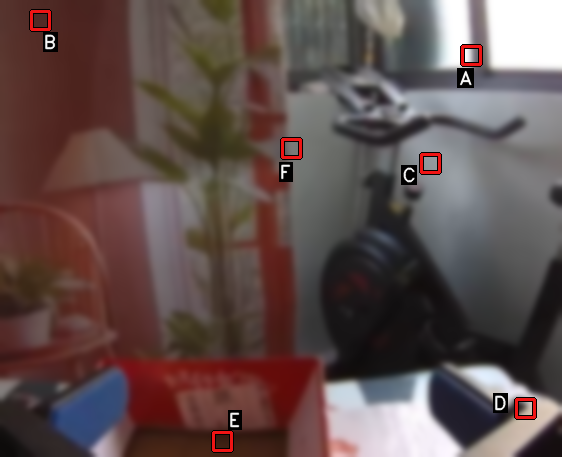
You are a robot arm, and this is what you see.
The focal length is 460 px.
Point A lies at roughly 1.42 metres from the camera.
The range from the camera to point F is 1.58 metres.
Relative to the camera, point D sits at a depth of 0.08 metres.
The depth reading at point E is 0.61 metres.
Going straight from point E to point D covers 0.61 metres.
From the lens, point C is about 1.50 metres away.
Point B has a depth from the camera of 0.84 metres.
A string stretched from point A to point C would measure 0.41 metres.
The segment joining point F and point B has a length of 0.94 metres.
